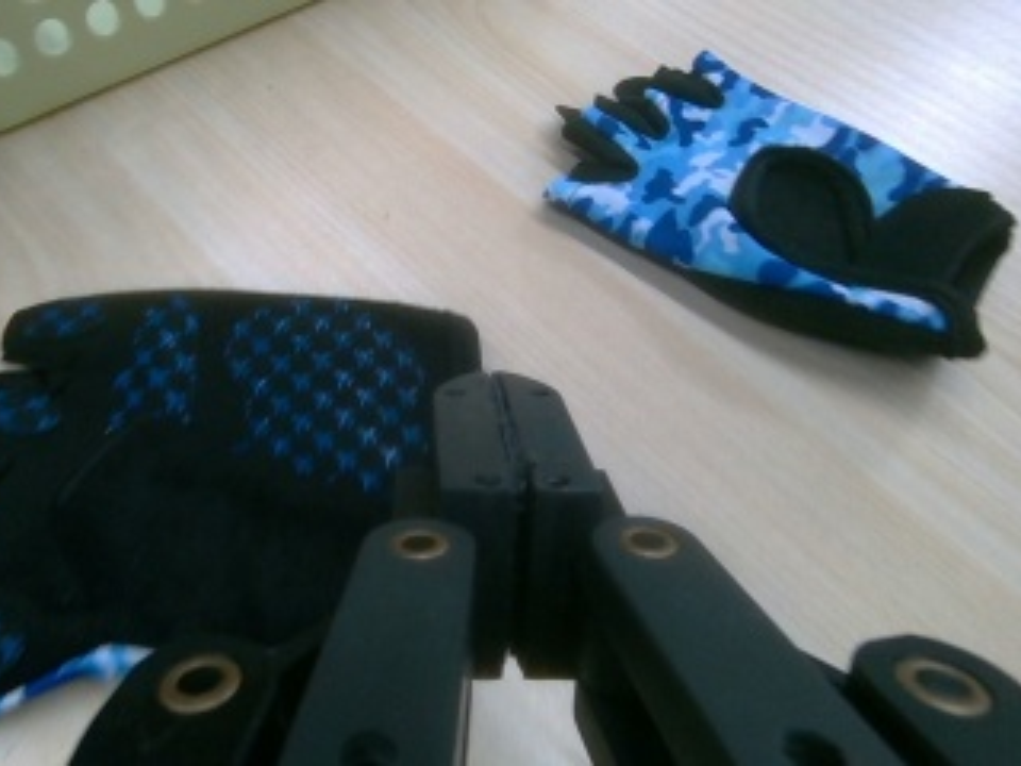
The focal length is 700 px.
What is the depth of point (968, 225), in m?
0.183
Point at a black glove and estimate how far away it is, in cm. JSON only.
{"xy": [157, 509], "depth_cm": 13.2}
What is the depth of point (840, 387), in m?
0.177
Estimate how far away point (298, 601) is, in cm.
12.9
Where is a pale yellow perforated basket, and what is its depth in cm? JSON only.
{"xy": [17, 55], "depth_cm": 18.6}
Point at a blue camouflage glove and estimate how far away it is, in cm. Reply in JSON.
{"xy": [805, 221], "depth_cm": 19.4}
